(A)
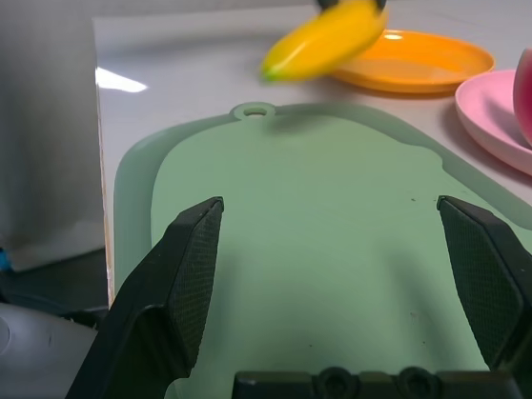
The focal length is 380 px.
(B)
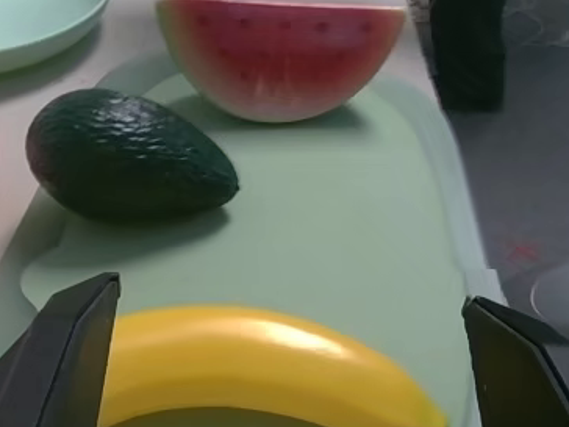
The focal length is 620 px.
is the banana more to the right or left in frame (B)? Left.
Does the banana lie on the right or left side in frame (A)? Right.
